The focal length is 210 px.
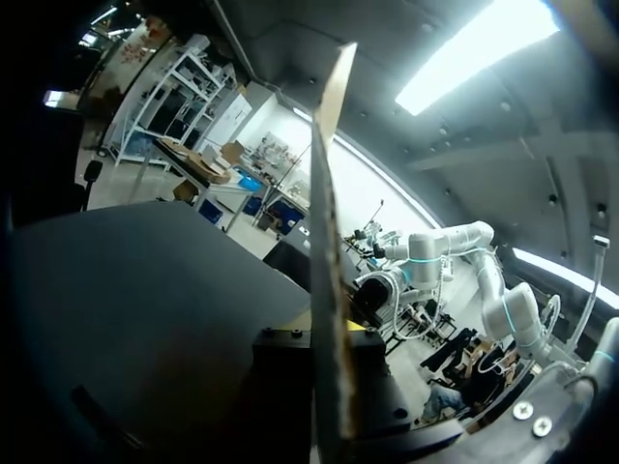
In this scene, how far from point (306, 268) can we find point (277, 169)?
383.8cm

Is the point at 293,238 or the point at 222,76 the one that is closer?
the point at 293,238

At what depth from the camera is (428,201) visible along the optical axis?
4451 mm

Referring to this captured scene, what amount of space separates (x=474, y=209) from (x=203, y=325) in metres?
5.25

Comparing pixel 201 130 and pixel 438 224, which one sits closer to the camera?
pixel 201 130

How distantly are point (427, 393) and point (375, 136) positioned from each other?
16.060ft

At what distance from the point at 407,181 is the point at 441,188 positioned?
3.278ft

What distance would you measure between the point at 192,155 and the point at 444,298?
20.468 ft

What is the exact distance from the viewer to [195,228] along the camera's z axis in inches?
22.58

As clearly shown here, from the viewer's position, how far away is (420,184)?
4340mm

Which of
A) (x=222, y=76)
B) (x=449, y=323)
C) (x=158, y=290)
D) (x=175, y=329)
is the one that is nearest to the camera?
(x=175, y=329)

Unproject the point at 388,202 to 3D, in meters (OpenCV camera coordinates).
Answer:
(1.749, -0.927, 4.867)

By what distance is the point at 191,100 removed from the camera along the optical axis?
2133 millimetres

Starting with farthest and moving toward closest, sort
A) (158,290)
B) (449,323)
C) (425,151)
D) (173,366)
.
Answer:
1. (449,323)
2. (425,151)
3. (158,290)
4. (173,366)

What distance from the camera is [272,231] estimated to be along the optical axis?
3955 mm

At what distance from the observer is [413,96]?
4.708 ft

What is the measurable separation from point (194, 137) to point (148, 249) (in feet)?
11.33

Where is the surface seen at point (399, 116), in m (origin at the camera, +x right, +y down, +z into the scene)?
(1.454, -2.207, 2.960)

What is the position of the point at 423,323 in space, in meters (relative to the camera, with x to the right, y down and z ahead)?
(1.101, 0.889, 1.818)

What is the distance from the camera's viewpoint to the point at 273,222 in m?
3.77

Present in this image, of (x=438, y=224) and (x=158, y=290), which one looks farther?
(x=438, y=224)

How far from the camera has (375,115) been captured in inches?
136.06

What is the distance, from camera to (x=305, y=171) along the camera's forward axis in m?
4.52
